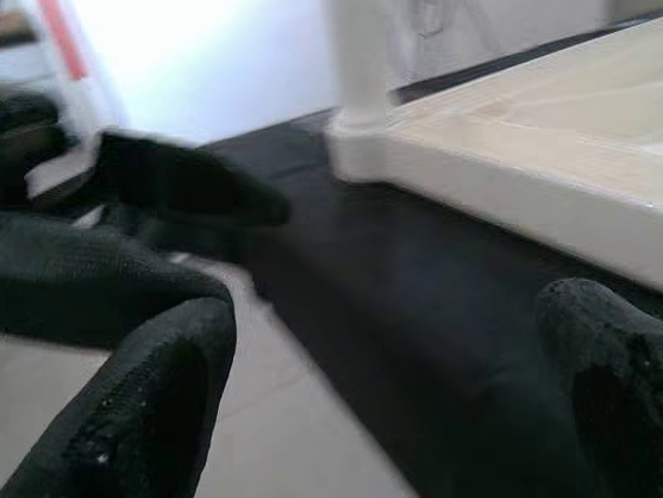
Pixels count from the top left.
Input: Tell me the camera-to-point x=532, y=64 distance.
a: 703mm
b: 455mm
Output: b
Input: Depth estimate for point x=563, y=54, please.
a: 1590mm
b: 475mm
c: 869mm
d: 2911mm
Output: b
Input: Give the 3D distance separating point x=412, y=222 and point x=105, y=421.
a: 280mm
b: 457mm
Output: a
